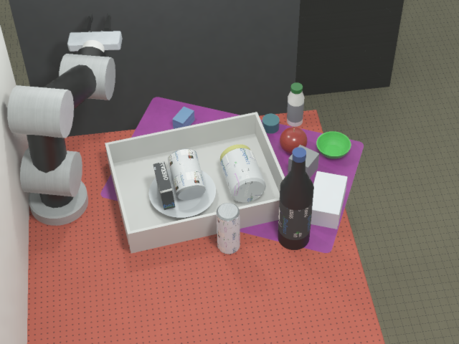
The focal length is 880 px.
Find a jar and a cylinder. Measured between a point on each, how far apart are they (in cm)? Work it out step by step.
Jar: pixel (242, 173), depth ≈ 212.6 cm
Cylinder: pixel (271, 123), depth ≈ 232.1 cm
Offset across the image ≈ 15.4 cm
Depth offset = 232.1 − 212.6 = 19.5 cm
Distance = √(offset across the image² + depth offset²) = √(15.4² + 19.5²) = 24.8 cm
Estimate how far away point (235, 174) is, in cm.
213.4
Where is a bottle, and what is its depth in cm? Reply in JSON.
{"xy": [295, 105], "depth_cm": 229.6}
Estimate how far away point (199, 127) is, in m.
2.260
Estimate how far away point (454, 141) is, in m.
3.443
